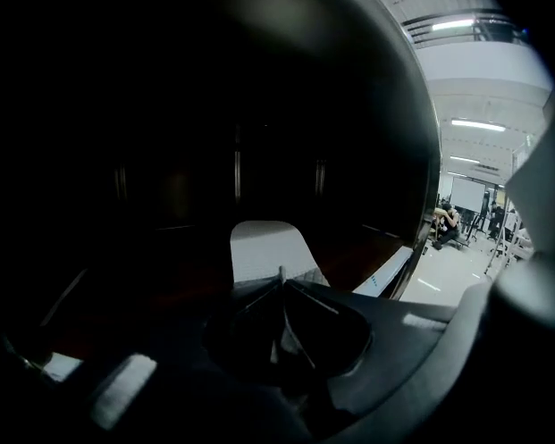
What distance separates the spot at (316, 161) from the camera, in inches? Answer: ~21.0 inches
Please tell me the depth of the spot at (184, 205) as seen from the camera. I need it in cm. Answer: ~34.4 centimeters
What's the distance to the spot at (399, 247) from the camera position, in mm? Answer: ~252 millimeters
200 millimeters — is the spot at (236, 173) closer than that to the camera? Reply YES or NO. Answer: NO
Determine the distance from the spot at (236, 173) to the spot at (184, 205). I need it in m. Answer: ~0.180 meters
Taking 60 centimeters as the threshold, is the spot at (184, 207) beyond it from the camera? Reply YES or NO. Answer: NO
